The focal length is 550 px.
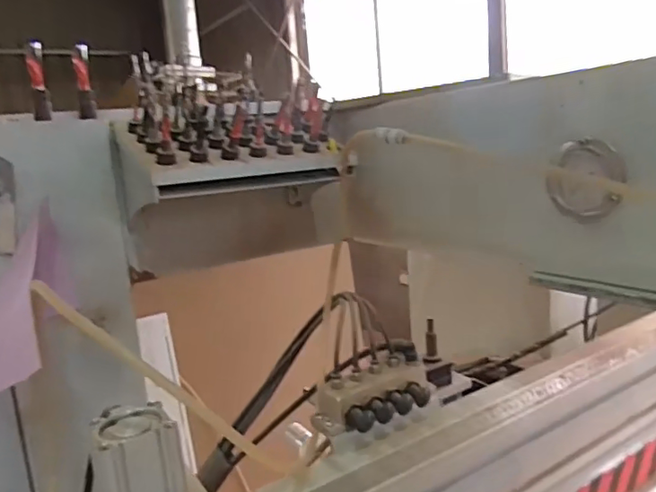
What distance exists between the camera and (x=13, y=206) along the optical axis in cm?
58.2

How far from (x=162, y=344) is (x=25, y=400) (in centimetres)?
111.3

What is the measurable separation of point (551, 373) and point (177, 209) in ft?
1.68

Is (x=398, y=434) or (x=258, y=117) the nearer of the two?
(x=398, y=434)

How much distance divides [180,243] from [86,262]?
0.12 metres

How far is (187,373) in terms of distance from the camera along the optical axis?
5.723 feet

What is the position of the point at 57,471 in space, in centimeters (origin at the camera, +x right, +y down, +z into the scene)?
(-31.2, 26.1, 63.7)

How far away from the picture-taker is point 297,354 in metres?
0.70

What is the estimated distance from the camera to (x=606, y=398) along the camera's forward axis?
680 millimetres

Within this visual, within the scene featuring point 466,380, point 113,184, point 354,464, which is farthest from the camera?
point 466,380

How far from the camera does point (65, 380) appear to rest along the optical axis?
0.64 meters

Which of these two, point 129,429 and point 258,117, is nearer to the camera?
point 129,429

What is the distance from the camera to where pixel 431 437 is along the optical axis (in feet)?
1.79

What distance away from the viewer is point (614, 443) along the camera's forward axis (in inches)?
27.85

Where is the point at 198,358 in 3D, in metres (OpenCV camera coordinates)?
(-0.408, 0.356, 1.736)

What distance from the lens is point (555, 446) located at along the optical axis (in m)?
0.64

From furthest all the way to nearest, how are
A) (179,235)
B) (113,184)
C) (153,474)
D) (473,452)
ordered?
(179,235), (113,184), (473,452), (153,474)

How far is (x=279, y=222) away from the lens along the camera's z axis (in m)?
0.79

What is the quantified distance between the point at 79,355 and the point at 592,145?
0.59 metres

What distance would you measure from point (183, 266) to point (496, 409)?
0.43 m

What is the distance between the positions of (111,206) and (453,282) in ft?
2.55

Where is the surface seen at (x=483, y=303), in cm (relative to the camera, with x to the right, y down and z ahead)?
(32.6, 11.9, 114.0)

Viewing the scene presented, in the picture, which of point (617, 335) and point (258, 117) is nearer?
point (258, 117)
